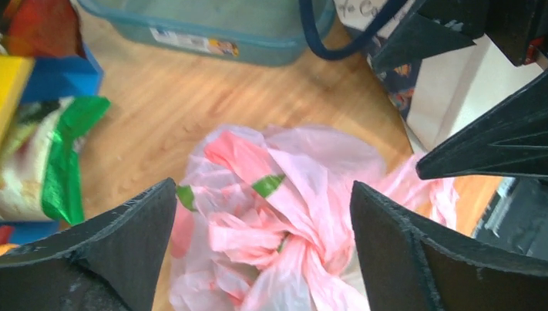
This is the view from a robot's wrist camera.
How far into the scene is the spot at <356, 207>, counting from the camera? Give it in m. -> 0.137 metres
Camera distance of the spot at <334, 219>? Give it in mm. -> 262 millimetres
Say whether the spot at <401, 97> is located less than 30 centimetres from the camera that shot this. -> No
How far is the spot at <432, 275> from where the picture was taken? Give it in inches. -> 3.1 inches
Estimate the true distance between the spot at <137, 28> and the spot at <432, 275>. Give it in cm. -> 49.2 centimetres
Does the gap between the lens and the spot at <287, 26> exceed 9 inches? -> Yes
